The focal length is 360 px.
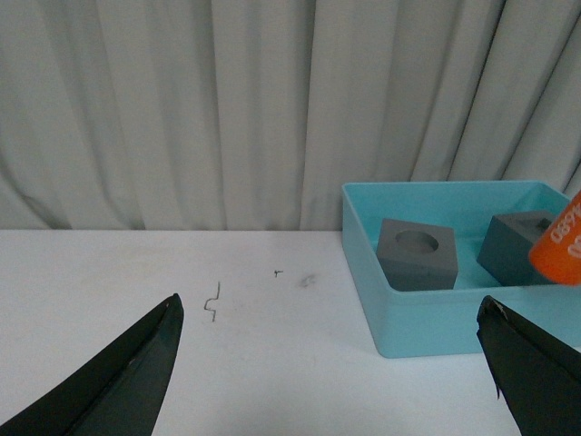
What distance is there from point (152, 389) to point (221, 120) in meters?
0.446

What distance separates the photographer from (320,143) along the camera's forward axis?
50.8cm

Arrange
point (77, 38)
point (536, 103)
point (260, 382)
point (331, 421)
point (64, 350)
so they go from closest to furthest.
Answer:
1. point (331, 421)
2. point (260, 382)
3. point (64, 350)
4. point (77, 38)
5. point (536, 103)

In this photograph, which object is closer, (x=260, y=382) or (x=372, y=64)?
(x=260, y=382)

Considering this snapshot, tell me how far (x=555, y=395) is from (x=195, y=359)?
37.3 centimetres

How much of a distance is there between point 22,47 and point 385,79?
0.447 m

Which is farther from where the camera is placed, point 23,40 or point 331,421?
point 23,40

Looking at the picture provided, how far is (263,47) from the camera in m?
0.443

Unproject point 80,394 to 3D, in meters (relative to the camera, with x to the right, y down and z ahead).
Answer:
(-0.038, 0.031, 0.065)

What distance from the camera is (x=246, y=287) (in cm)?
49.2

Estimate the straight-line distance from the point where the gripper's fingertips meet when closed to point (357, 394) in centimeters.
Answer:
30.4

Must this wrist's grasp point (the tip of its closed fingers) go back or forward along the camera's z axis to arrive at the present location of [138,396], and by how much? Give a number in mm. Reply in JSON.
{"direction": "back", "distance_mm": 25}

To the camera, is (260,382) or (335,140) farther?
(335,140)

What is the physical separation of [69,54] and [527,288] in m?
0.579

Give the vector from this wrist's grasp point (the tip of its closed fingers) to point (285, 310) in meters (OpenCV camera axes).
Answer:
(-0.015, 0.088, 0.357)

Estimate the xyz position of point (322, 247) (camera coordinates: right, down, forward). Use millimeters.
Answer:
(51, 38, 573)

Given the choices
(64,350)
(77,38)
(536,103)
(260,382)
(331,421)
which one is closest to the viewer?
(331,421)

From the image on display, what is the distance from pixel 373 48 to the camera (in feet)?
1.462

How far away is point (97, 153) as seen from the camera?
52.3 cm

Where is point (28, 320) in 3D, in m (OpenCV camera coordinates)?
(-0.321, 0.119, 0.440)

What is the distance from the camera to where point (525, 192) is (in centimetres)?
55.8

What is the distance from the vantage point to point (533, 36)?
44.3 centimetres

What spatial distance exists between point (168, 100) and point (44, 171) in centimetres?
23.7

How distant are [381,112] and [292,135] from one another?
0.126 meters

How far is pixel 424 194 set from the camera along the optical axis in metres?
0.546

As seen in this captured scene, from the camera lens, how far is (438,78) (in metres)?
0.473

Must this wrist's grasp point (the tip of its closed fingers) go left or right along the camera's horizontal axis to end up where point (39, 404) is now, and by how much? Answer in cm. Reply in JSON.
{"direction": "left", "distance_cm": 5.3}
